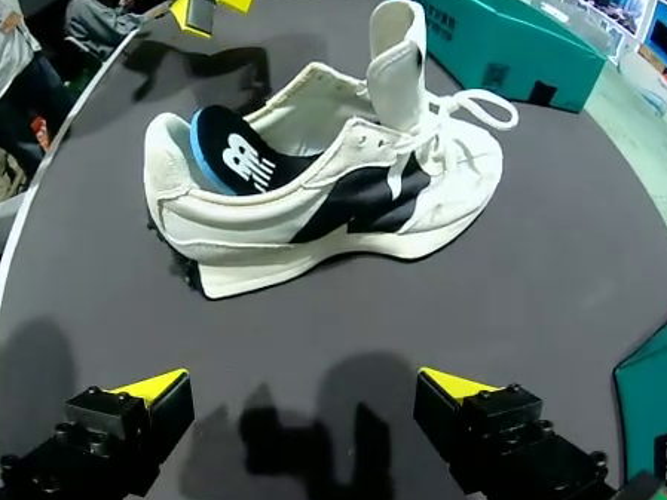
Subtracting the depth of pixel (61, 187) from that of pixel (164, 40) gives 23.1cm.
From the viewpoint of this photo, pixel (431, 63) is 44.0cm away.
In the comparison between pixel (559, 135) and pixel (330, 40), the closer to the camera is pixel (559, 135).
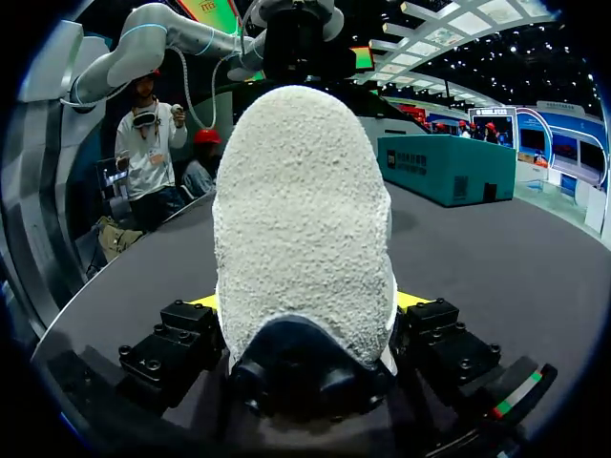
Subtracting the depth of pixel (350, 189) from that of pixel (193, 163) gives 142.5cm.
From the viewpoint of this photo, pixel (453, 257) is 17.8cm away.
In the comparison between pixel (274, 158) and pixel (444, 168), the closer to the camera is pixel (274, 158).
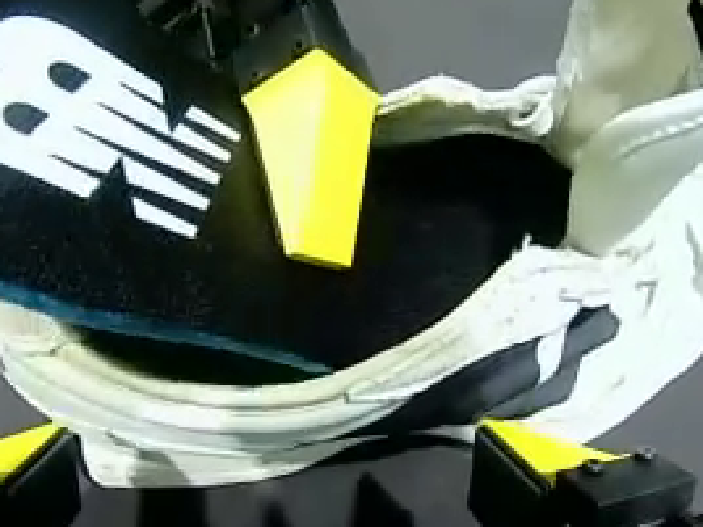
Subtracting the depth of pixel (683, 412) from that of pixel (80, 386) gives -11.1cm.
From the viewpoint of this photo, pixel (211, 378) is 11.4cm away.
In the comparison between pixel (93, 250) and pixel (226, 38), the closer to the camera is pixel (93, 250).
